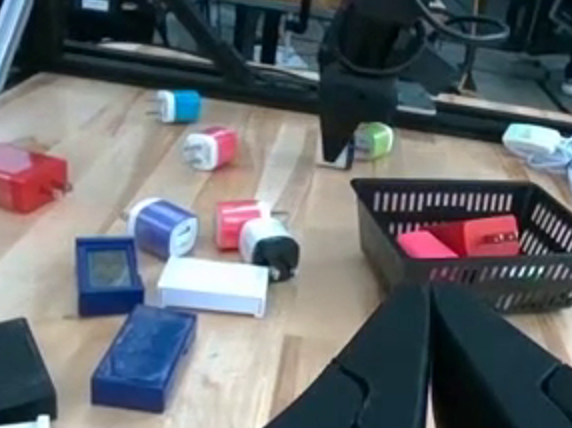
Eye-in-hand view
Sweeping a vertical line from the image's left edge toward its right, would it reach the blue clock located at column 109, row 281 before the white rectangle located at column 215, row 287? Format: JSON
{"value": "yes"}
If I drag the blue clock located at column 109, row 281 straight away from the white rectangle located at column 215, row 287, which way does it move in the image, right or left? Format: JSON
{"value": "left"}
